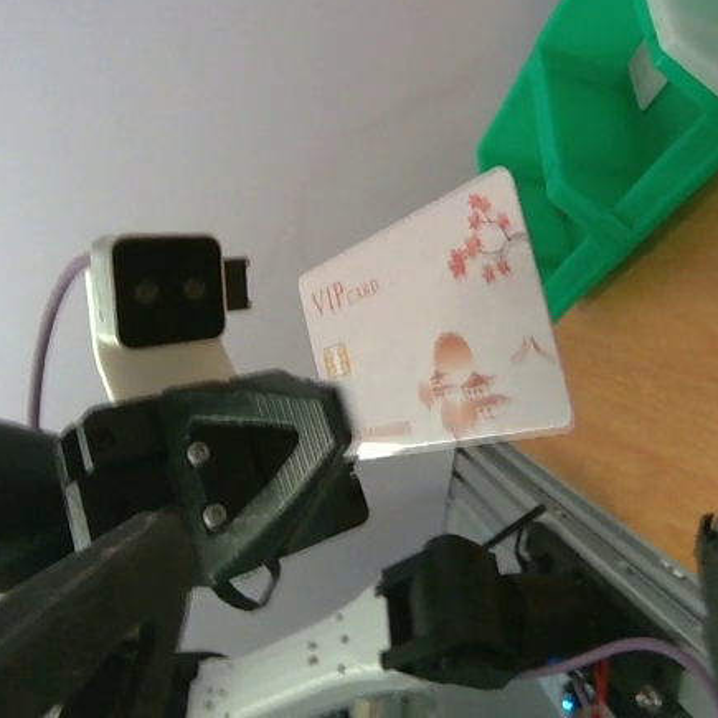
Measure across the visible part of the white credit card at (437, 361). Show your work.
True span: about 5.3 cm
Edge pixels: (402, 219), (457, 442)
Span in pixels = sqrt((457 - 402)^2 + (442 - 219)^2) = 230 px
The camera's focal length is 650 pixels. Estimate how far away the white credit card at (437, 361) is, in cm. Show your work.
Distance = focal length * true span / span in pixels = 650 * 5.3 / 230 = 15.0 cm
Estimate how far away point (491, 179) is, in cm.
13.2
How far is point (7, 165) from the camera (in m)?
0.589
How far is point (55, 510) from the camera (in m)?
0.258
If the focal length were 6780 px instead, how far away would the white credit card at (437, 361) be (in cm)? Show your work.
Distance = focal length * true span / span in pixels = 6780 * 5.3 / 230 = 156.2 cm
